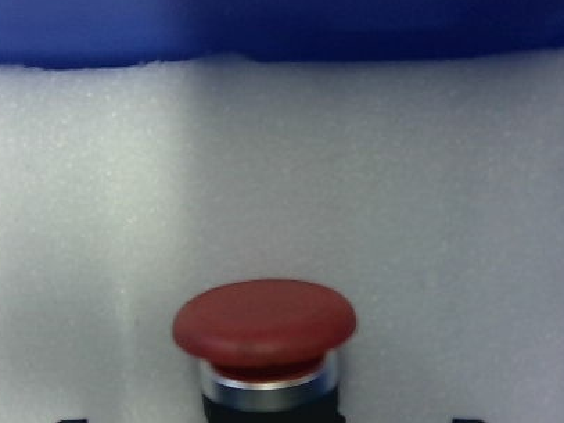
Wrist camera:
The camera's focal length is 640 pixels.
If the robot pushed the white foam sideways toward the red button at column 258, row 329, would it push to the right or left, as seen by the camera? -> right
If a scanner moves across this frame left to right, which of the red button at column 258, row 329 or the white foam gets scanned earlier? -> the white foam
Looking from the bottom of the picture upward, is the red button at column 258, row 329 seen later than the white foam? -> no
